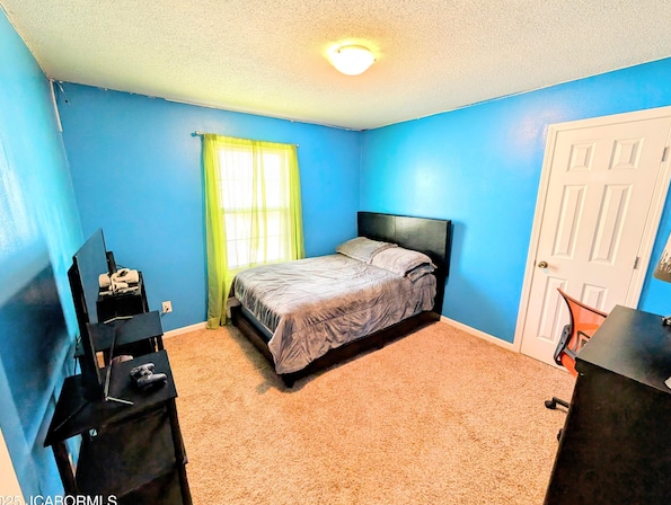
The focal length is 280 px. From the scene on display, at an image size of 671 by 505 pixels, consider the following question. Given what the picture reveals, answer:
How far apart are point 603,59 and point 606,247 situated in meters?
1.30

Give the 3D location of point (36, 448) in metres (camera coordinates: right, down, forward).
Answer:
(-1.03, 0.68, 0.96)

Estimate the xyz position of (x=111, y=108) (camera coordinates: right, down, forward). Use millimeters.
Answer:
(-1970, -1261, 2451)

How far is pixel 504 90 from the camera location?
2.42 m

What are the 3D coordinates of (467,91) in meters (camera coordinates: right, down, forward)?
(1.16, -1.41, 2.45)

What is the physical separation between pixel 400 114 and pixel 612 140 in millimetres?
1879

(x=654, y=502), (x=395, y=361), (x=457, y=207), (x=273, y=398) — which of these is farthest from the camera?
(x=457, y=207)

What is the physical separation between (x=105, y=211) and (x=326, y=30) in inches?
95.8

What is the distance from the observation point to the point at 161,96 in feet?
8.56

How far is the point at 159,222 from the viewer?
280 cm

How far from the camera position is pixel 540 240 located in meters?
2.46

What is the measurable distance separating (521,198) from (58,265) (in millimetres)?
3510

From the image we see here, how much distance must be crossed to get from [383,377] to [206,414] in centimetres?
136

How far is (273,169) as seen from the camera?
3403 mm

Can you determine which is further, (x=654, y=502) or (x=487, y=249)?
(x=487, y=249)

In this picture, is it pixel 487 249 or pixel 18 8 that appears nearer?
pixel 18 8

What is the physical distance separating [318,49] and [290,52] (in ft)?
0.61

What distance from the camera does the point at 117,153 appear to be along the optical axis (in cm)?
253

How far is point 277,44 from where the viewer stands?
167cm

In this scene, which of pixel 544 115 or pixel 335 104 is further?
pixel 335 104

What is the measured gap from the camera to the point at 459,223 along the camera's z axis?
3.07 metres

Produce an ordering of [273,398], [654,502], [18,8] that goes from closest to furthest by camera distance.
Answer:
[654,502]
[18,8]
[273,398]

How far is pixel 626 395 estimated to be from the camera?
31.9 inches
